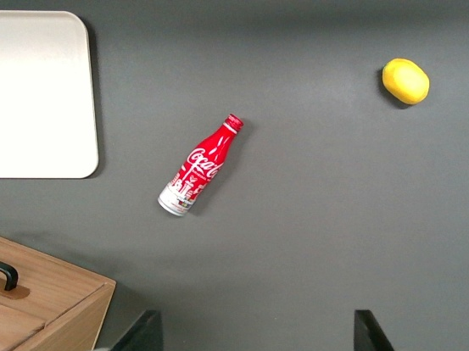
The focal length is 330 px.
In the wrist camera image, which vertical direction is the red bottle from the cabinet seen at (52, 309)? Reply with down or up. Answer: up
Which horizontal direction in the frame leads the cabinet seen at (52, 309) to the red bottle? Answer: right
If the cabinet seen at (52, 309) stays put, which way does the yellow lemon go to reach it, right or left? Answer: left
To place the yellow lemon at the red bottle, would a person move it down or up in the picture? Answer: down
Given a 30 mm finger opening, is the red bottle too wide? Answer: Yes
